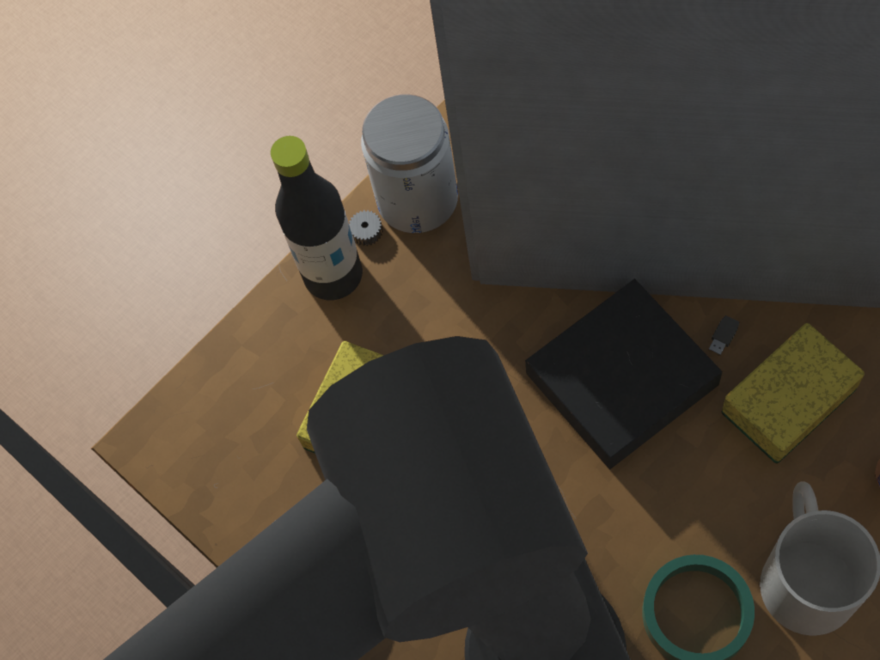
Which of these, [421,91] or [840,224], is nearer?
[840,224]

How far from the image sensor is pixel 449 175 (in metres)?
1.289

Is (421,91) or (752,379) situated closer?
(752,379)

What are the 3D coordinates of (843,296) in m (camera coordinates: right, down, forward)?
(0.375, -0.032, 1.257)

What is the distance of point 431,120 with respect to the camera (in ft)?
4.066

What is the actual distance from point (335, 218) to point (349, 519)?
1.973 feet

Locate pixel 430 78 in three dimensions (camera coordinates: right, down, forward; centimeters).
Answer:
(-1.4, -39.7, 213.7)

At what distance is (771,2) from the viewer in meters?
0.878

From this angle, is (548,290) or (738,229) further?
(548,290)

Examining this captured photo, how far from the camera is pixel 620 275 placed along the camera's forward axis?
1.268 metres

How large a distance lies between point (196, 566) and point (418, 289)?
0.714 m

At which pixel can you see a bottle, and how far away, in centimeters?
[314,223], 119.1 centimeters

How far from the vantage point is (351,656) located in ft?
2.141

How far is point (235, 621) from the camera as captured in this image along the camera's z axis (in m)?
0.640

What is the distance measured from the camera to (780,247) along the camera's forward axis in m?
1.182

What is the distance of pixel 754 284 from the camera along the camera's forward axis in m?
1.254

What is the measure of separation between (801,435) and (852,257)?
16.3cm

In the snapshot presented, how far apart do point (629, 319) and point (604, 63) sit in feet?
1.138
